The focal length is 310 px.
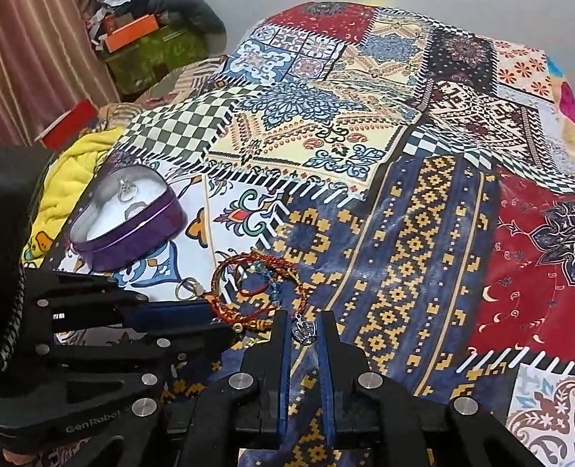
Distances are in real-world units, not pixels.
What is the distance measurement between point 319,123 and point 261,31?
0.47 meters

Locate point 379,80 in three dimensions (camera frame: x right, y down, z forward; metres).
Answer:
(0.162, -0.275, 0.490)

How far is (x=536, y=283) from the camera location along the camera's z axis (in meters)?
0.14

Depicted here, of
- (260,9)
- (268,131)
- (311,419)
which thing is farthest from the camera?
(260,9)

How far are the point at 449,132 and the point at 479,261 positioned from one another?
0.25m

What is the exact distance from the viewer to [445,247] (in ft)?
0.61

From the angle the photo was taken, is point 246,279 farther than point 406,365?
Yes

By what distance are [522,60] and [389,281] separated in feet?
2.04

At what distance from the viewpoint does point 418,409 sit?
66mm

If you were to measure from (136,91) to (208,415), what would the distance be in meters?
1.88

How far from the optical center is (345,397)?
72 millimetres

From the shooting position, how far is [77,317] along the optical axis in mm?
141

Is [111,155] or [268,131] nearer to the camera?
[268,131]

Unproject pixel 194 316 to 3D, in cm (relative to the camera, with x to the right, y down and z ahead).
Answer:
(-5.8, 5.1, 18.1)

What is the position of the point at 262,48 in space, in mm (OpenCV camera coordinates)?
(-54, -386, 561)

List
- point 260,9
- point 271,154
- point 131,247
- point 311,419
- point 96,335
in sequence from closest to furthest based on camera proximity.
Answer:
point 311,419 → point 96,335 → point 131,247 → point 271,154 → point 260,9

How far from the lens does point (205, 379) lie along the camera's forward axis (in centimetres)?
16.0

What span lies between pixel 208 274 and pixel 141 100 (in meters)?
1.15

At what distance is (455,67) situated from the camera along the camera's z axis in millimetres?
460

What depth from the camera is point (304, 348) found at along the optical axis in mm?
167

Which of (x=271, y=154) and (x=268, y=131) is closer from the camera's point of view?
(x=271, y=154)

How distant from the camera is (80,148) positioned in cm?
49.1

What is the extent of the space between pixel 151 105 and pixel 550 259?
1.14 m
